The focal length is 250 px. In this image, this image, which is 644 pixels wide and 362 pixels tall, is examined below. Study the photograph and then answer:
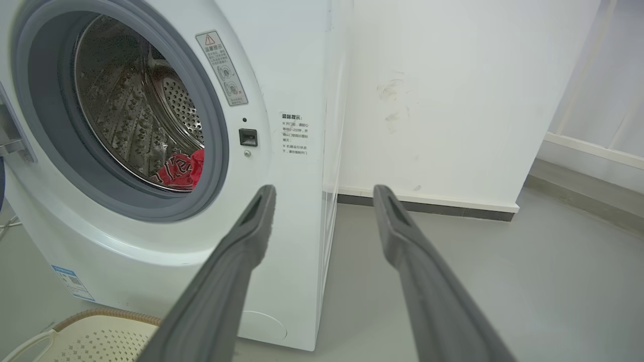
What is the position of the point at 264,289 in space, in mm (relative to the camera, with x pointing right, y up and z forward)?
(-96, -195, 430)

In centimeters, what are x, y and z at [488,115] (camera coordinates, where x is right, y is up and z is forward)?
(54.4, 20.5, 78.4)

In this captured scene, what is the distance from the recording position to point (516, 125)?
782 mm

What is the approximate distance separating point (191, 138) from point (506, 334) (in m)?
1.001

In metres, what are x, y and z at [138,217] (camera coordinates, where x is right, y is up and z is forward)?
(-0.315, -0.067, 0.421)

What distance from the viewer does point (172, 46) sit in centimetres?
27.4

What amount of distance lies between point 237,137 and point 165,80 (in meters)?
0.567

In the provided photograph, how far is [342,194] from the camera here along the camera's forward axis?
100.1 centimetres

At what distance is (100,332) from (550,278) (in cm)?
114.1

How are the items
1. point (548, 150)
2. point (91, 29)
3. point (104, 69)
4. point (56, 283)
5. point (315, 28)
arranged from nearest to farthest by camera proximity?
point (315, 28) < point (91, 29) < point (104, 69) < point (56, 283) < point (548, 150)

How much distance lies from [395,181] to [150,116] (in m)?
0.837

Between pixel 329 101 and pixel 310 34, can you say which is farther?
pixel 329 101

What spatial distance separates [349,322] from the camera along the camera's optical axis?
1.954ft

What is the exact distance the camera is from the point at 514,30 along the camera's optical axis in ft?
2.195

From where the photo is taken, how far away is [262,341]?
0.522 m

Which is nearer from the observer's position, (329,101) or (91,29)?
(329,101)

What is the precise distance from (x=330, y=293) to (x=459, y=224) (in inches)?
22.76

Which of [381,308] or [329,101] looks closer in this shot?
[329,101]

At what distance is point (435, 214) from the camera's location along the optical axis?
978 mm

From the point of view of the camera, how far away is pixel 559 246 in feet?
2.709

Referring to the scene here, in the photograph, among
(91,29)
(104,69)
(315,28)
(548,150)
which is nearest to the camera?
(315,28)

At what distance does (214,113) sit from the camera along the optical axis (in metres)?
0.305

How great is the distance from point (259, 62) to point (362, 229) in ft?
2.460
